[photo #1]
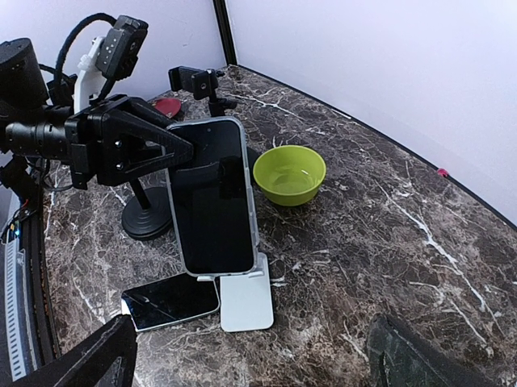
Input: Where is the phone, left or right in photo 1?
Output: Left
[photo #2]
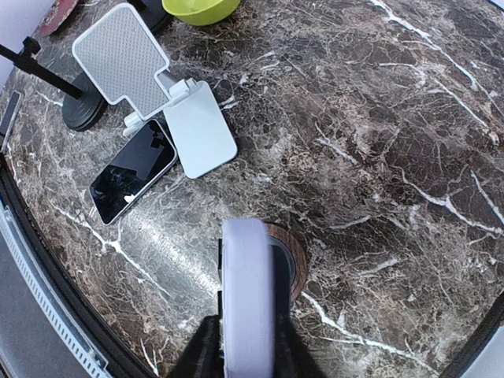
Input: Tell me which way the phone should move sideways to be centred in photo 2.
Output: Right
